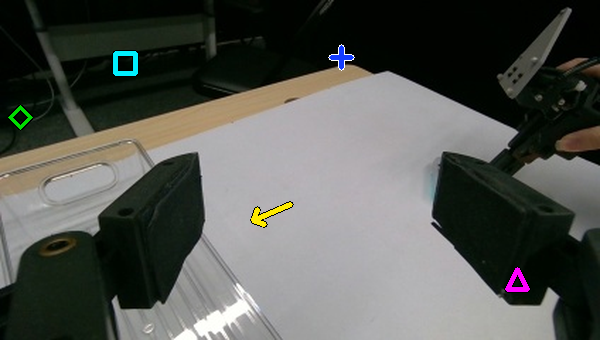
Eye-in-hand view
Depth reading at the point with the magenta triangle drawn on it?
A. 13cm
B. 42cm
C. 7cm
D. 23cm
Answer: C
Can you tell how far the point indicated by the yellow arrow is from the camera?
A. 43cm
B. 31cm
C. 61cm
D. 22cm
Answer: B
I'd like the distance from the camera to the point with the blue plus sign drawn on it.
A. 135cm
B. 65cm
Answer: A
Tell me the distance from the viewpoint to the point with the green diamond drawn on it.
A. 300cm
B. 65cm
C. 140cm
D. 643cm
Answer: C
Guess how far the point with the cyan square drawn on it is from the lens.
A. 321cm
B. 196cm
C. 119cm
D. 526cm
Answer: B
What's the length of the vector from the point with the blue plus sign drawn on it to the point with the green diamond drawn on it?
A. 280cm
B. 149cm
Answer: B
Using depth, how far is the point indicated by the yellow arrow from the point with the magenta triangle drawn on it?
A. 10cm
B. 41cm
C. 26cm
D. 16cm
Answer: C
